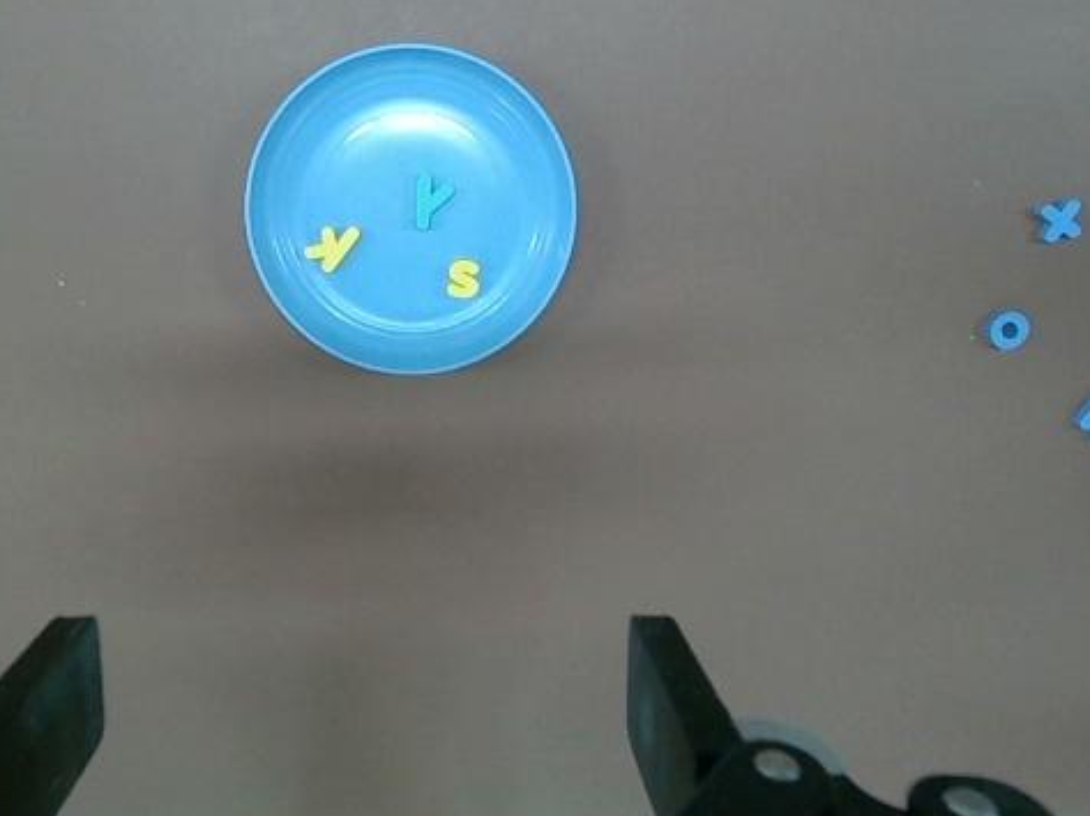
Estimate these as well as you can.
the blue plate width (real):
19.9 cm
